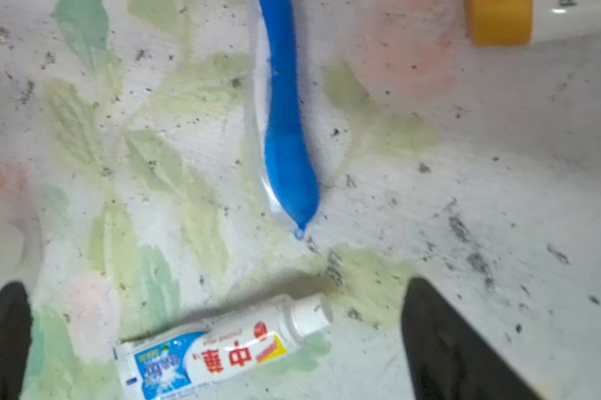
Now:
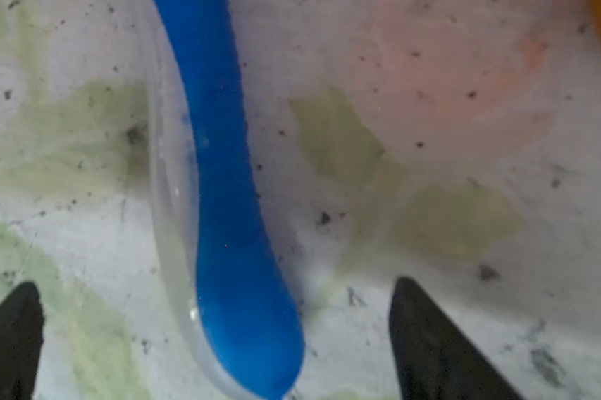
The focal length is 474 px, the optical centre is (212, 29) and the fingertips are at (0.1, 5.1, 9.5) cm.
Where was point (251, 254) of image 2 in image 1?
[295, 138]
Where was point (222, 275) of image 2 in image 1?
[278, 147]
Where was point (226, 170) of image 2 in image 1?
[286, 88]
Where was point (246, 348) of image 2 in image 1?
[288, 190]
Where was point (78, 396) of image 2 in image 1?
[180, 246]
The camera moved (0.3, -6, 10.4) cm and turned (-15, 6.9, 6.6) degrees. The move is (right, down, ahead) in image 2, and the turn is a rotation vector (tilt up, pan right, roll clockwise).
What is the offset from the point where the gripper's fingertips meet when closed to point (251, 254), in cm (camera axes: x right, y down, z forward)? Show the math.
In image 1: (295, 138)
Lens distortion: small
Without the rotation = (295, 138) rotated by (15, -6.9, -6.6) degrees = (240, 5)
Shift in y = 5 - 254 = -249 px
Pixels from centre = 5 - 29 = -24 px
Depth = (focal length · move down - pixels from centre · move ahead) / shift = (474 · (-6) - (-24) · 10.4) / (-249) = (-2844 - (-249.6)) / (-249) = -2594.4 / (-249) = 10.4 cm
Right of the camera ≈ 0.9 cm
Down from the camera ≈ 4.6 cm
From the fingertips = (right, down, depth) - fingertips = (0.9, 4.6, 10.4) - (0.1, 5.1, 9.5) = (0.8, -0.5, 0.9) cm
Between the fingers? maybe
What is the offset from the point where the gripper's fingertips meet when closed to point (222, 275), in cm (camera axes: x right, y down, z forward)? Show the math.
In image 1: (278, 147)
Lens distortion: small
Without the rotation = (278, 147) rotated by (15, -6.9, -6.6) degrees = (225, 15)
Shift in y = 15 - 275 = -260 px
Pixels from centre = 15 - 29 = -14 px
Depth = (focal length · move down - pixels from centre · move ahead) / shift = (474 · (-6) - (-14) · 10.4) / (-260) = (-2844 - (-145.6)) / (-260) = -2698.4 / (-260) = 10.4 cm
Right of the camera ≈ 0.2 cm
Down from the camera ≈ 5.0 cm
From the fingertips = (right, down, depth) - fingertips = (0.2, 5.0, 10.4) - (0.1, 5.1, 9.5) = (0.1, -0.1, 0.9) cm
Between the fingers? maybe
